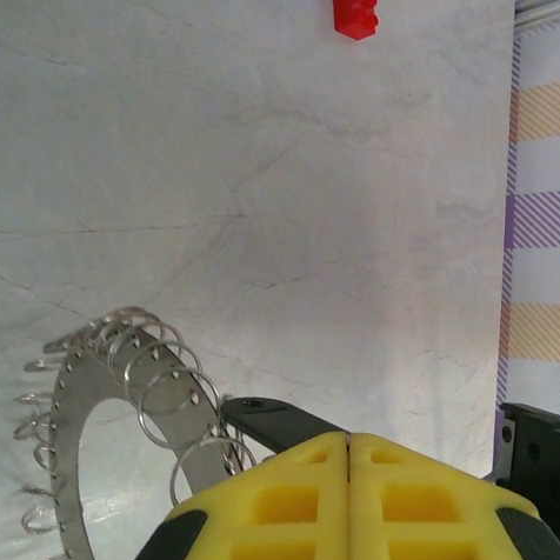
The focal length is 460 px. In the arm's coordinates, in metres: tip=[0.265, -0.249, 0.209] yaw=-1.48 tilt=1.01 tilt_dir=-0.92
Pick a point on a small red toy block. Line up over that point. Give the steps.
Small red toy block: at (355, 20)
Where the gripper would land: (163, 410)
Offset right in the picture ≈ 0.226 m
Offset up in the picture ≈ 0.252 m
Picture right, in the arm's axes = (cos(yaw), sin(yaw)) = (cos(-1.48), sin(-1.48)) = (0.091, -0.996)
Picture up, in the arm's axes = (-sin(yaw), cos(yaw)) = (0.996, 0.091)
Move = offset right * picture right + offset up * picture up = 0.226 * (0.091, -0.996) + 0.252 * (0.996, 0.091) = (0.272, -0.202) m
Goal = tip + move = (0.265, -0.249) + (0.272, -0.202) = (0.537, -0.451) m
Distance to move = sqrt(0.272^2 + (-0.202)^2) = 0.339 m
Lined up before the move (within 0.02 m)? 0.339 >= 0.02, so no
